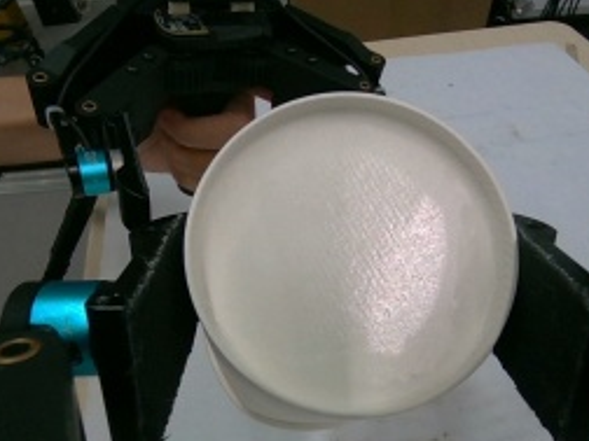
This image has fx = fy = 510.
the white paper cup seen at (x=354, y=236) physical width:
6.2 cm
